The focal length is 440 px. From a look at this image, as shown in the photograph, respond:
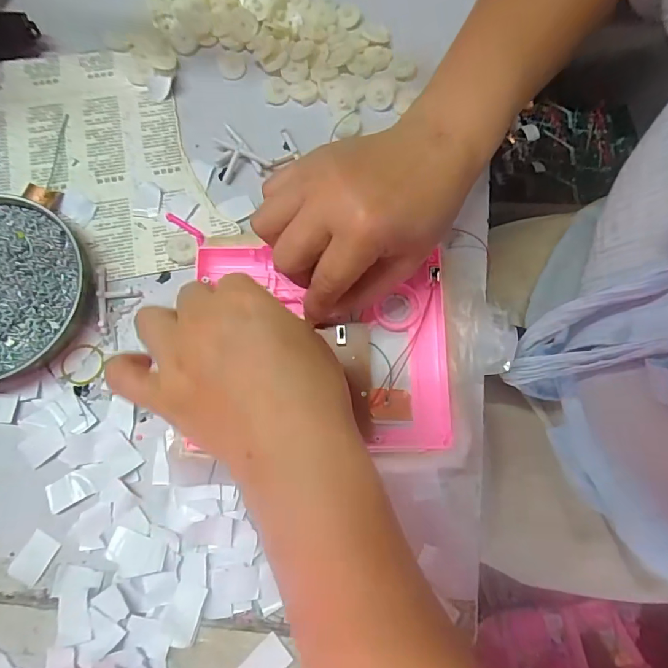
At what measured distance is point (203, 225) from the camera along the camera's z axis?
339mm

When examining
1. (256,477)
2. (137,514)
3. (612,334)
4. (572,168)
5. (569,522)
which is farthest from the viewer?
(572,168)

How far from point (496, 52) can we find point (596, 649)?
99.9 centimetres

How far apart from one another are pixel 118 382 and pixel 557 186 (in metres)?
0.686

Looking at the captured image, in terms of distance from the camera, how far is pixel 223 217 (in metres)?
0.342

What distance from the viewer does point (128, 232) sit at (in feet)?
1.115

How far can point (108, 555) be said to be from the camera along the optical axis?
0.930ft

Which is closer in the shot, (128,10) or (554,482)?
(554,482)

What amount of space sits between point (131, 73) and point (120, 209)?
4.88 inches

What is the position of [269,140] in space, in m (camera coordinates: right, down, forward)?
(-0.053, -0.158, 0.358)

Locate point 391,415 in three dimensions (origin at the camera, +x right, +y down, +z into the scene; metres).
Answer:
(0.037, 0.052, 0.280)

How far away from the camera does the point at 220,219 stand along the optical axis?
13.43 inches

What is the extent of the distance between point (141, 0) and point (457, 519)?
19.60 inches

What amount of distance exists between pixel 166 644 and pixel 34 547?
11.0 centimetres

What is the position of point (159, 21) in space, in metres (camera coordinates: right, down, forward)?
(-0.149, -0.267, 0.375)

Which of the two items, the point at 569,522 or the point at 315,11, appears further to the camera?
the point at 315,11

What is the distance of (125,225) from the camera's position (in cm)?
34.1

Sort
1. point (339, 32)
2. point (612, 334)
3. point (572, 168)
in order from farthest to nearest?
1. point (572, 168)
2. point (339, 32)
3. point (612, 334)

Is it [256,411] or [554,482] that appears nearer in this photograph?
[256,411]

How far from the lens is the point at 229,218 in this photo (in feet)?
1.119

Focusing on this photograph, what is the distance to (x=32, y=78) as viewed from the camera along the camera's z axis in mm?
365

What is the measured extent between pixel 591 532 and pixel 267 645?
252mm

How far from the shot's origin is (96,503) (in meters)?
0.293
